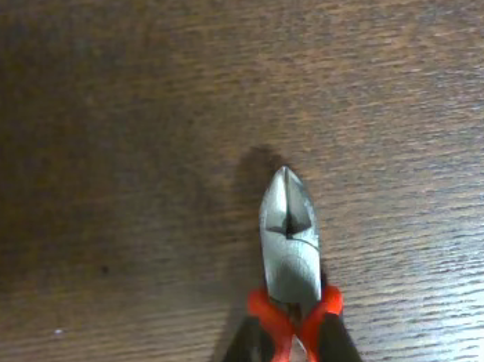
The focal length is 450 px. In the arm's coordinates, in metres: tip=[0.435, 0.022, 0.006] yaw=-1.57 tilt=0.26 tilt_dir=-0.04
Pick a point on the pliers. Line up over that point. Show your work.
Pliers: pixel (295, 308)
Spot straight below the gripper: (297, 320)
Offset right in the picture ≈ -0.001 m
Offset up in the picture ≈ 0.003 m
Picture right, in the arm's axes = (cos(yaw), sin(yaw)) = (cos(-1.57), sin(-1.57)) = (0.001, -1.000)
Picture up, in the arm's axes = (-sin(yaw), cos(yaw)) = (1.000, 0.001)
Move = offset right * picture right + offset up * picture up = -0.001 * (0.001, -1.000) + 0.003 * (1.000, 0.001) = (0.003, 0.001) m
New position = tip + move = (0.435, 0.022) + (0.003, 0.001) = (0.438, 0.023) m
Distance to move = sqrt(0.003^2 + 0.001^2) = 0.003 m
Lined up to begin with (within 0.02 m)? 0.003 < 0.02, so yes
